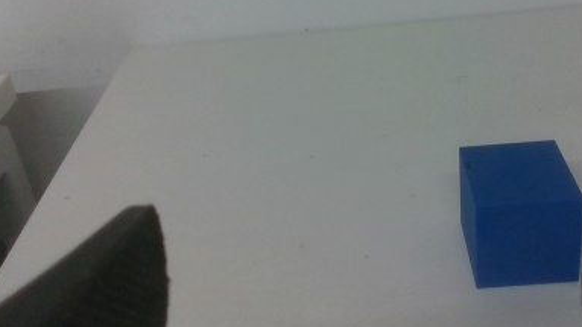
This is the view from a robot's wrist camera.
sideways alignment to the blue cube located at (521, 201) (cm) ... 7 right
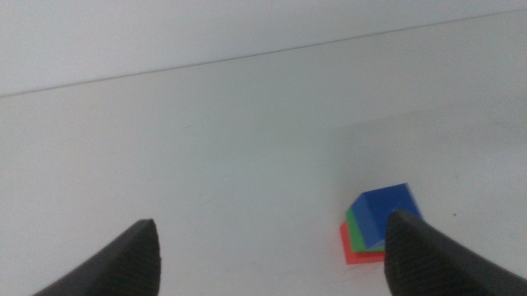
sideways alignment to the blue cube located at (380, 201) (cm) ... 12 right
